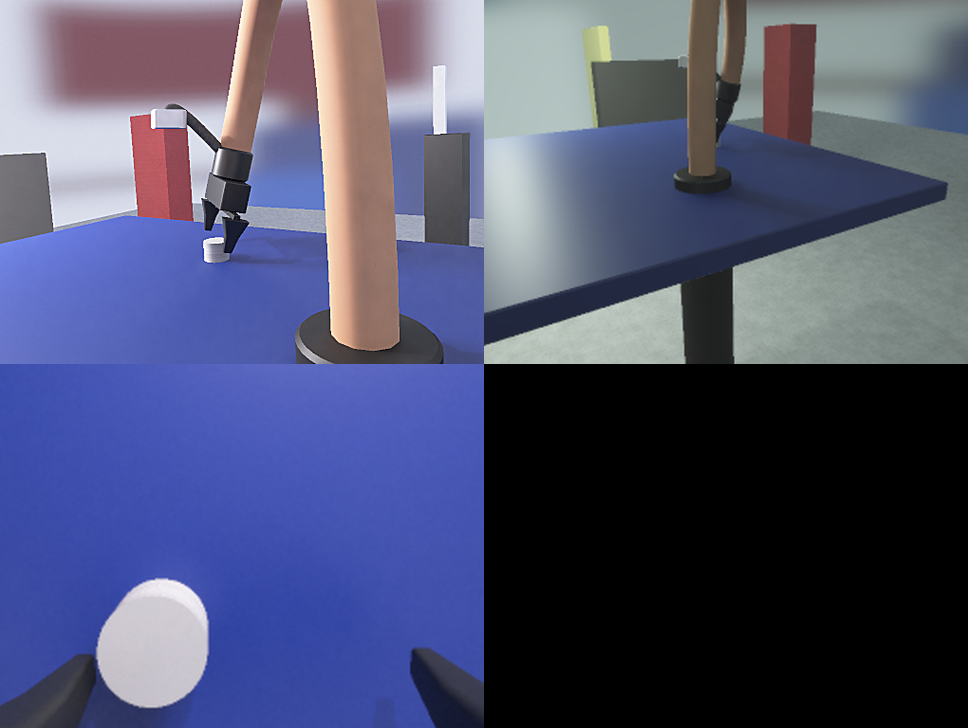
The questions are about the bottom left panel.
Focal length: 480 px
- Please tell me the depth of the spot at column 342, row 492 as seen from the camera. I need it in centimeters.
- Looks like 16.7 centimeters.
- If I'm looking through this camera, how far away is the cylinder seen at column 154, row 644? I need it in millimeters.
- That's 145 millimeters.
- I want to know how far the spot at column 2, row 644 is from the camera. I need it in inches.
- I'd say 6.5 inches.
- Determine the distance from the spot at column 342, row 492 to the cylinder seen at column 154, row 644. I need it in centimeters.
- Estimated: 8.0 centimeters.
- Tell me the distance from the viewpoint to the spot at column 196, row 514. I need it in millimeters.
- 165 millimeters.
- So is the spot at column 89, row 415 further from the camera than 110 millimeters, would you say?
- Yes.
